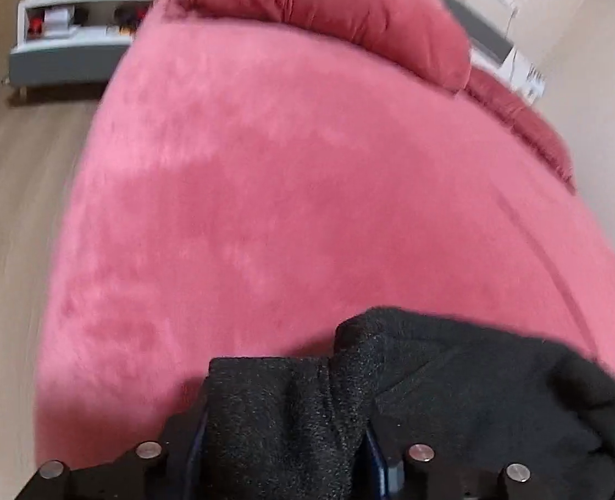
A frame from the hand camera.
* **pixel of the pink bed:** (x=287, y=177)
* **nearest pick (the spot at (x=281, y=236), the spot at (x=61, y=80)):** The spot at (x=281, y=236).
